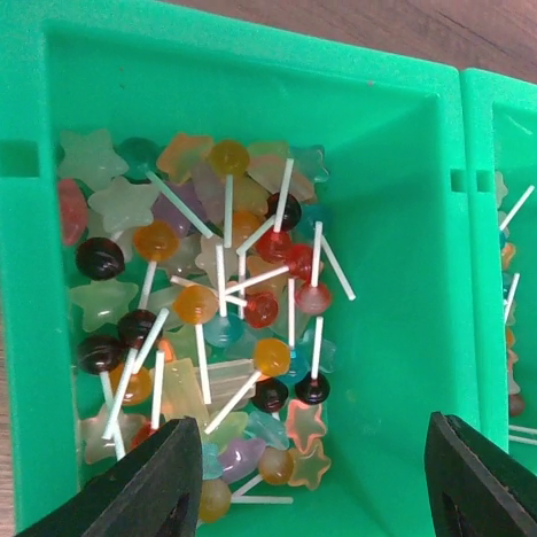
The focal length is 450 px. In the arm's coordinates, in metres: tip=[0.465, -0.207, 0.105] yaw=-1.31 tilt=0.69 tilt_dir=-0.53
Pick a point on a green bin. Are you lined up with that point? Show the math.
Green bin: at (415, 134)
Where the gripper would land, going straight down: (208, 383)
Offset right in the picture ~ 0.050 m
Offset up in the picture ~ 0.081 m
Picture right, in the arm's axes = (cos(yaw), sin(yaw)) = (cos(-1.31), sin(-1.31)) = (0.258, -0.966)
Picture up, in the arm's axes = (-sin(yaw), cos(yaw)) = (0.966, 0.258)
Move = offset right * picture right + offset up * picture up = 0.050 * (0.258, -0.966) + 0.081 * (0.966, 0.258) = (0.091, -0.027) m
New position = tip + move = (0.465, -0.207) + (0.091, -0.027) = (0.556, -0.234) m
Distance to move = sqrt(0.091**2 + (-0.027)**2) = 0.095 m
Lined up (within 0.02 m)? 0.095 >= 0.02, so no
